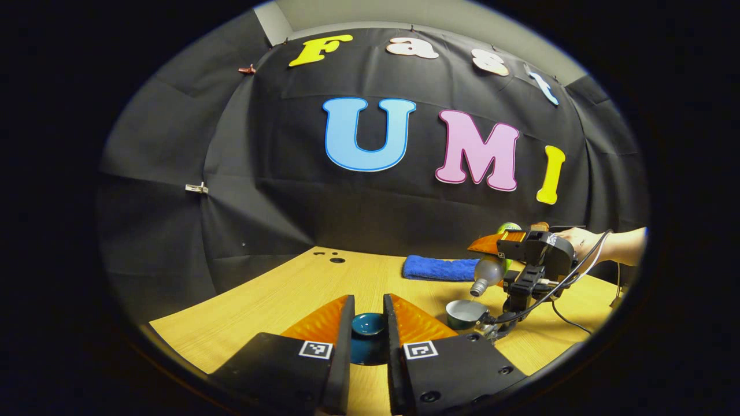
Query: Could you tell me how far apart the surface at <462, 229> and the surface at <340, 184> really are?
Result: 49.9cm
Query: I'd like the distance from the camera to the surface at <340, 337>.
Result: 7.6cm
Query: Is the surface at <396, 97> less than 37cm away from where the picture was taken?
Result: No
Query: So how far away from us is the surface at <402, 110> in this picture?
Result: 57.2cm
